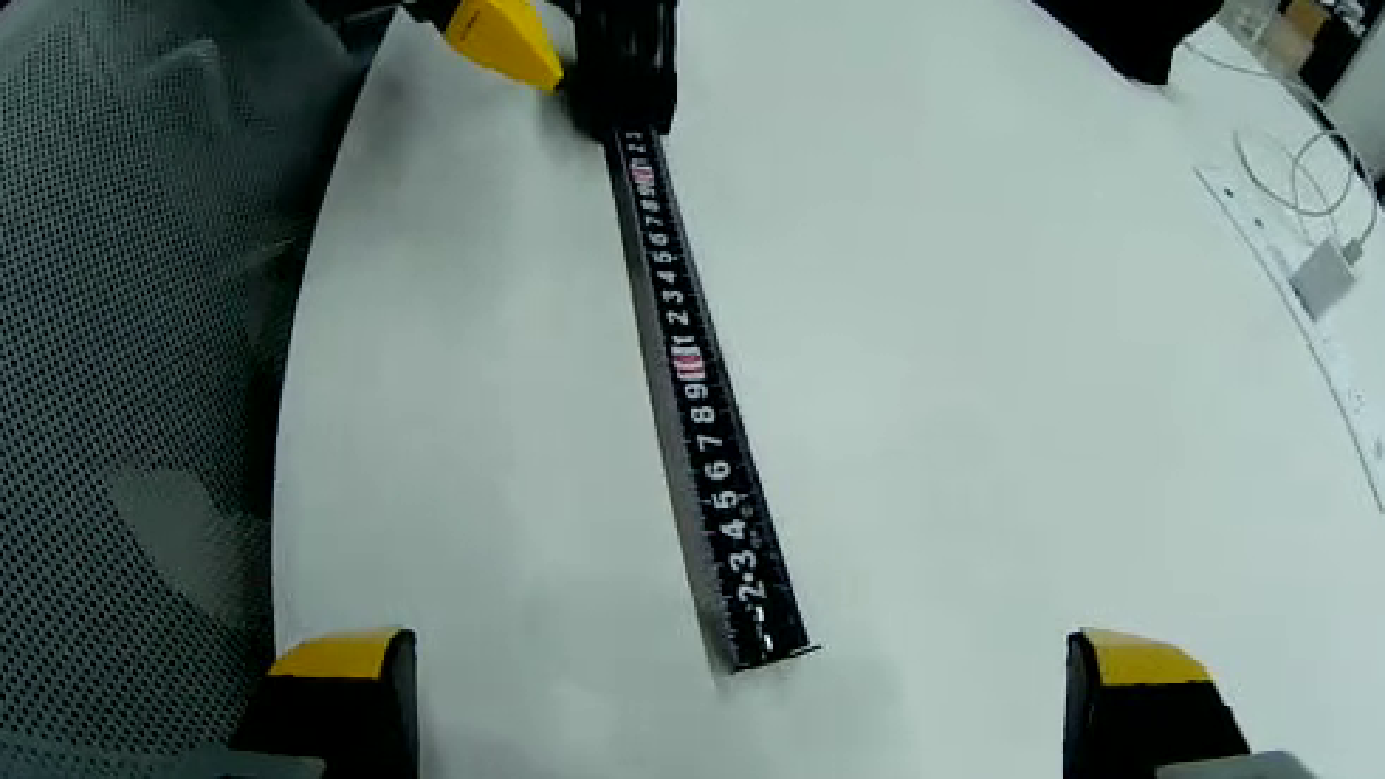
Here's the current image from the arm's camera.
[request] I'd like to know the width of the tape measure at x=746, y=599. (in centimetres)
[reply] 2.7
